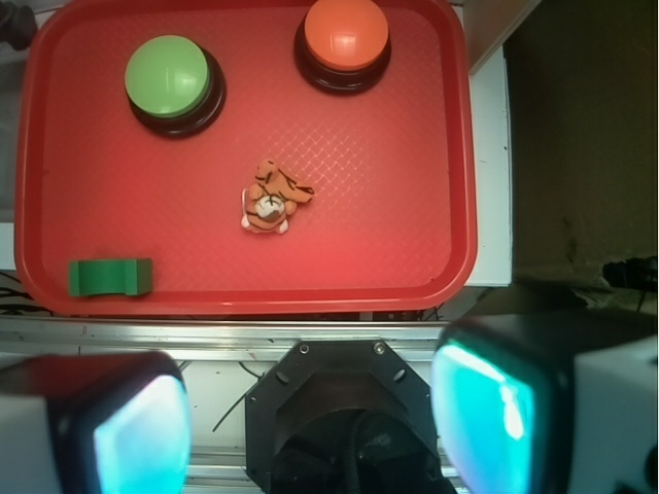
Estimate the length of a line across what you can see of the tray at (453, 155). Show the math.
True size ≈ 40.5 cm
Edge pixels: (19, 158), (473, 158)
Size in the image = 473 − 19 = 454 px
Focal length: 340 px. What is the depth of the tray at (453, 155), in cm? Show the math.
Distance from the camera = focal length × true size / size in the image = 340 × 40.5 / 454 = 30.3 cm
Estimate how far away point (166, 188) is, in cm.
29.5
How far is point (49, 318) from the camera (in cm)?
28.8
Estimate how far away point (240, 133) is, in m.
0.299
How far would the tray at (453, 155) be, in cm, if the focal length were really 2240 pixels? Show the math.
Distance from the camera = focal length × true size / size in the image = 2240 × 40.5 / 454 = 199.8 cm
